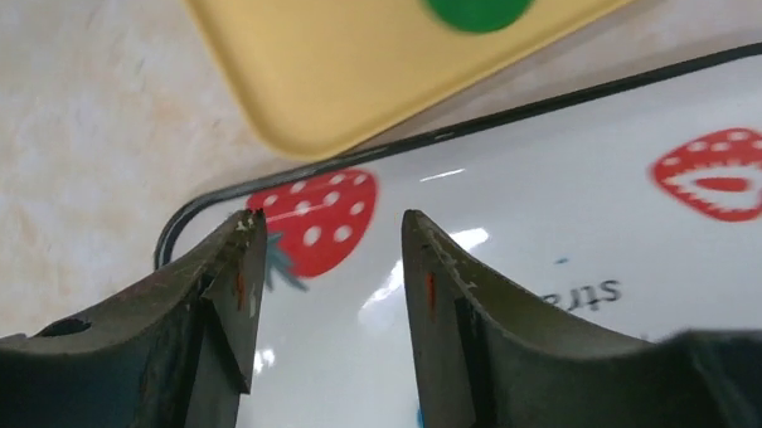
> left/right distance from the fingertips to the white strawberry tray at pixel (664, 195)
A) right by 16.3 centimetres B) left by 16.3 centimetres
A
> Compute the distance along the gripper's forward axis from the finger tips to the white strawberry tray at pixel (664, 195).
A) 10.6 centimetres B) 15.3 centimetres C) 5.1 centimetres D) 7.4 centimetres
D
